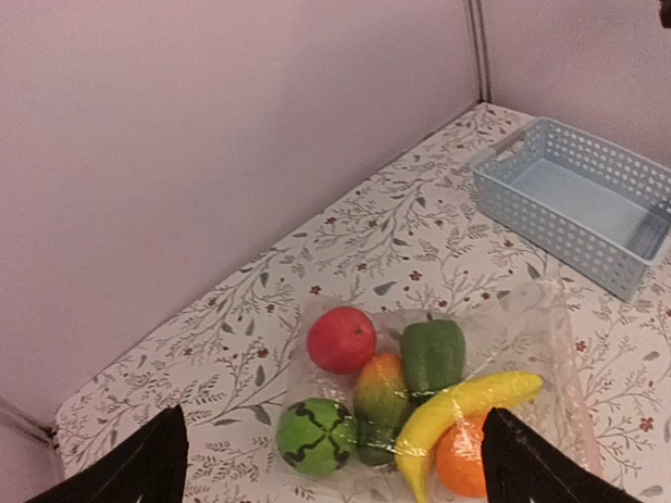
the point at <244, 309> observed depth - 0.53 metres
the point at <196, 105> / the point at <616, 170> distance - 0.64 metres
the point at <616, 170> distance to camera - 0.46 metres
